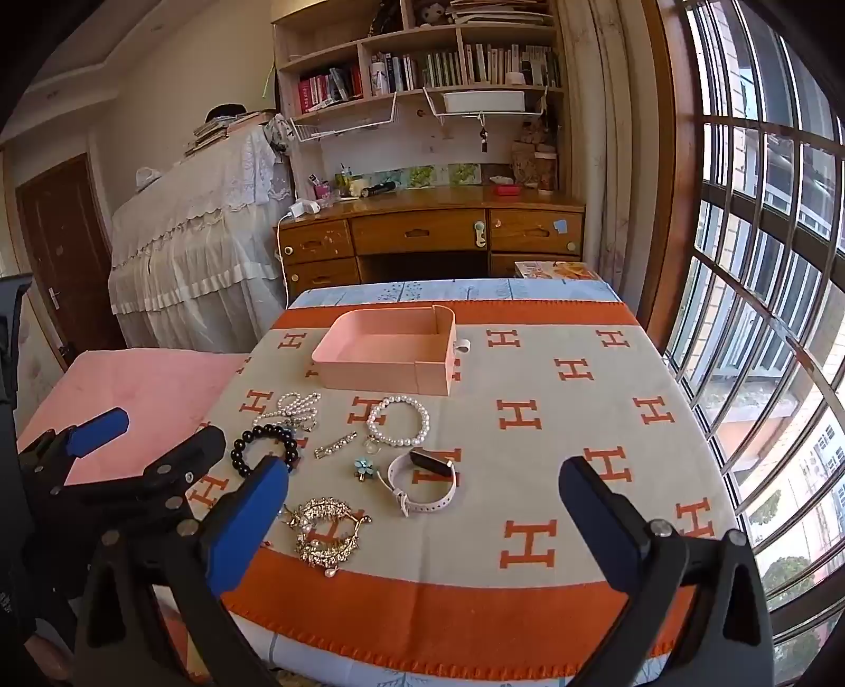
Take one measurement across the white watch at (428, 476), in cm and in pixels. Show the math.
Actual size ~ 6.0 cm
Edge pixels: (396, 499), (451, 460)
Apparent size = sqrt((451 - 396)**2 + (499 - 460)**2) = 67 px
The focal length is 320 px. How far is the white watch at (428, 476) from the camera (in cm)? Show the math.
Depth = focal length * actual size / apparent size = 320 * 6.0 / 67 = 28.7 cm
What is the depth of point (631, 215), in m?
0.811
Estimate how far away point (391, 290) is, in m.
0.631
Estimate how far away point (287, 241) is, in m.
1.147
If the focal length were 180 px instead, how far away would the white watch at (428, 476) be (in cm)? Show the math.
Depth = focal length * actual size / apparent size = 180 * 6.0 / 67 = 16.1 cm
